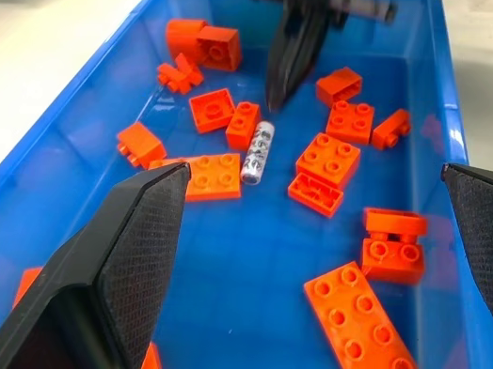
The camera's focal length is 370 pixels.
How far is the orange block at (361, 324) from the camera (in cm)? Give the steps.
Physical size: about 2.9 cm
Edges: (329, 341), (385, 313)
Apparent size = sqrt((385 - 329)^2 + (341 - 313)^2) = 63 px
Depth = focal length * physical size / apparent size = 370 * 2.9 / 63 = 17.0 cm
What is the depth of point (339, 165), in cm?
21.6
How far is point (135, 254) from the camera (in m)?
0.067
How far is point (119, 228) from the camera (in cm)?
6.5
